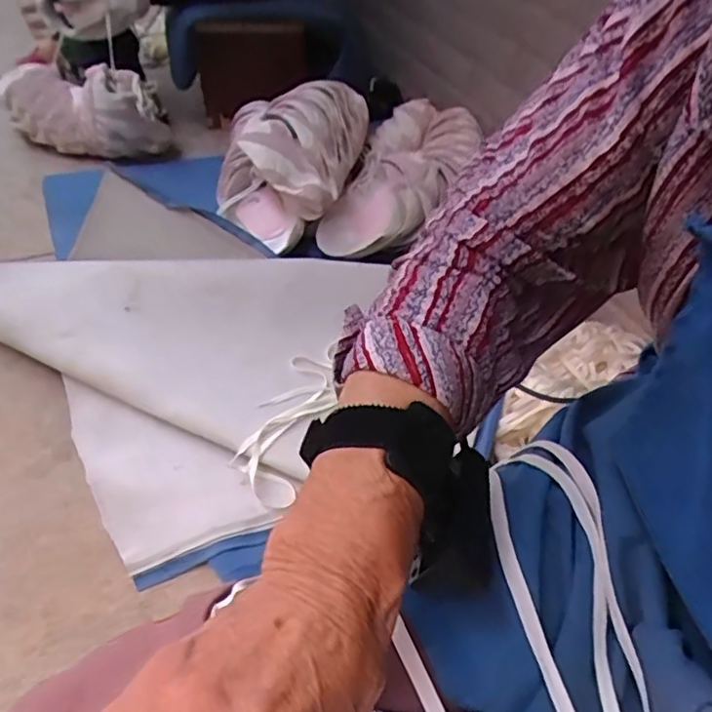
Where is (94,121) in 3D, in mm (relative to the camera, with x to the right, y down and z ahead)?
(-583, -522, 1389)

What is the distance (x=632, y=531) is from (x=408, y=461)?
0.156 meters

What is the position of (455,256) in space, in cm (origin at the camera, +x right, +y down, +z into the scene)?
(4.7, -4.7, 29.5)

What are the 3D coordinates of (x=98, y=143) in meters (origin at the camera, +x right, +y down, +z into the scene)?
(-0.603, -0.498, 1.465)

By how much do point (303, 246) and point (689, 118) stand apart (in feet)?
3.237

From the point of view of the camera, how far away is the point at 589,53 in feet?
0.865

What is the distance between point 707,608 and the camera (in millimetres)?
268

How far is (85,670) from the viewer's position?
366mm

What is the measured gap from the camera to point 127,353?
2.997 feet

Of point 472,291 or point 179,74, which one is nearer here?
point 472,291

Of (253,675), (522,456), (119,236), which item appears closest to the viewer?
(253,675)

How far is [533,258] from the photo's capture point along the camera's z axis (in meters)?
0.299

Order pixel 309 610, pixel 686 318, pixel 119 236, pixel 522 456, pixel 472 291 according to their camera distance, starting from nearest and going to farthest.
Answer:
pixel 309 610
pixel 686 318
pixel 472 291
pixel 522 456
pixel 119 236

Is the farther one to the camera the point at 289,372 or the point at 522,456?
the point at 289,372

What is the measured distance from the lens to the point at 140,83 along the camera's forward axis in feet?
4.461

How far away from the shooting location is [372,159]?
3.920 feet

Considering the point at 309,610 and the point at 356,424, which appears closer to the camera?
the point at 309,610

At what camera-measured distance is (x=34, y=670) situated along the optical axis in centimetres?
64.3

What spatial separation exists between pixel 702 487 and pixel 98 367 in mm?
811

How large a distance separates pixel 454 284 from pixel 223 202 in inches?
38.36

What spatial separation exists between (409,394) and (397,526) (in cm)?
5.8

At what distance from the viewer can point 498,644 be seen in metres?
0.304

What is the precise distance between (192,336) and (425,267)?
70.8 centimetres
